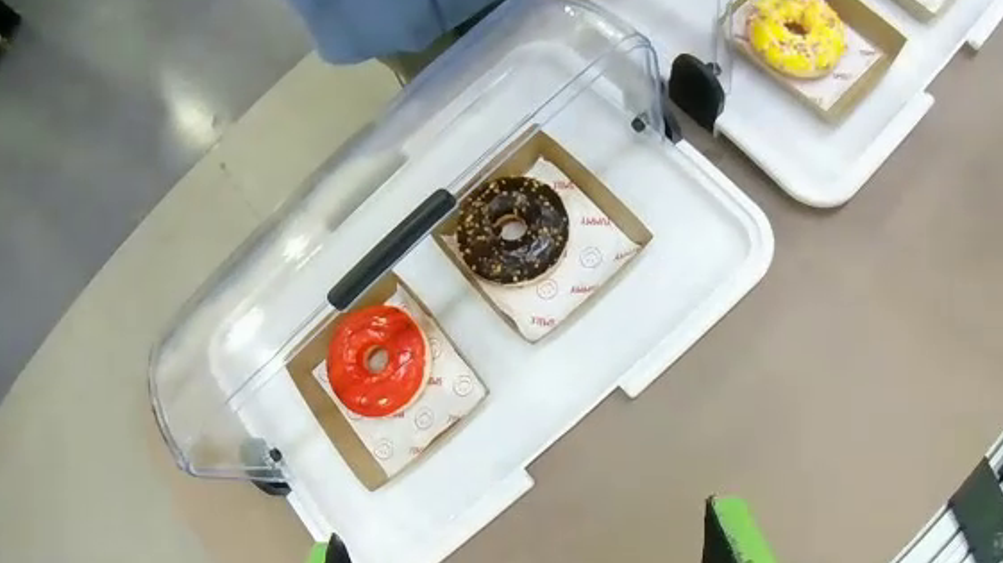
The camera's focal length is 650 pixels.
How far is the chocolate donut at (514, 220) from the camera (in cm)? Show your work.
Physical size ≈ 9.1 cm
Edge pixels: (456, 231), (567, 231)
Size in pixels = 567 - 456 = 111 px
Depth = focal length · physical size / size in pixels = 650 · 9.1 / 111 = 53.3 cm
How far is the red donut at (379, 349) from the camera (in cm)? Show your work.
Physical size ≈ 9.3 cm
Edge pixels: (378, 306), (378, 417)
Size in pixels = 417 - 306 = 111 px
Depth = focal length · physical size / size in pixels = 650 · 9.3 / 111 = 54.5 cm
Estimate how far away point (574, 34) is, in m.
0.371
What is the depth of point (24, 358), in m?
1.938
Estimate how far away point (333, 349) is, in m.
0.541
